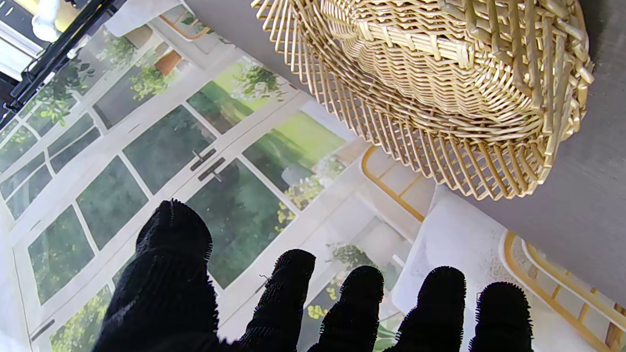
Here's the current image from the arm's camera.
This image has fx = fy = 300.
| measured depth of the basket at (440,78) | 28.0 centimetres |
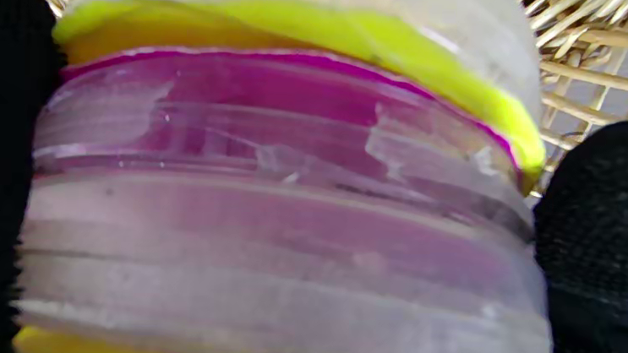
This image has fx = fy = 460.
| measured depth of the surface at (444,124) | 7.2 centimetres |
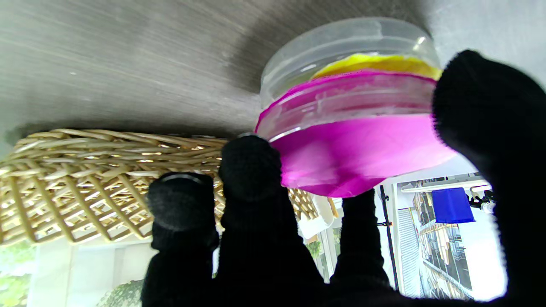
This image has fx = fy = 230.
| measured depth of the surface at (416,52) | 8.6 centimetres |
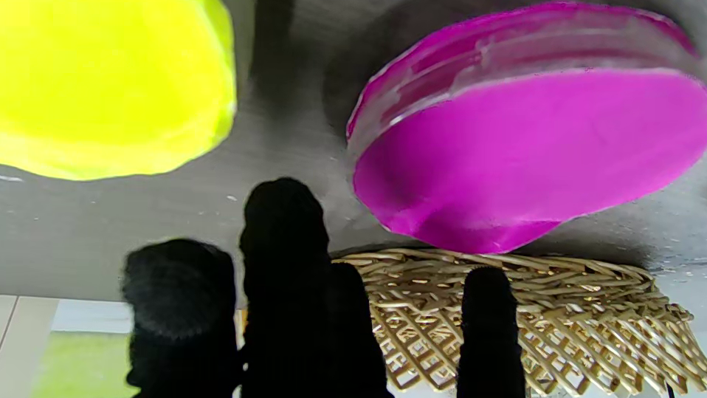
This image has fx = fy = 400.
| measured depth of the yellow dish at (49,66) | 6.9 centimetres |
